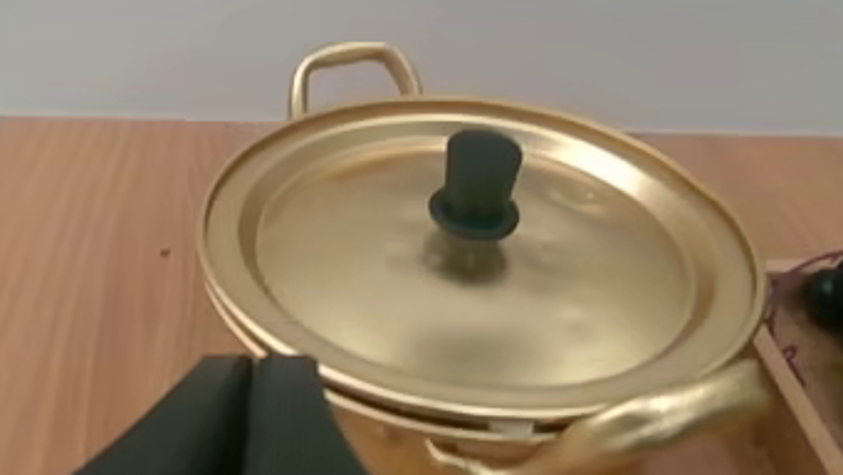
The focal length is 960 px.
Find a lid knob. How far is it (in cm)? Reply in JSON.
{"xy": [473, 209], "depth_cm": 29.8}
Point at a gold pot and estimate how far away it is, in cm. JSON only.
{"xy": [522, 298], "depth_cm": 29.0}
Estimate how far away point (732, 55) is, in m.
0.50
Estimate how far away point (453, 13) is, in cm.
48.4
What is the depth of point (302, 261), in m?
0.31
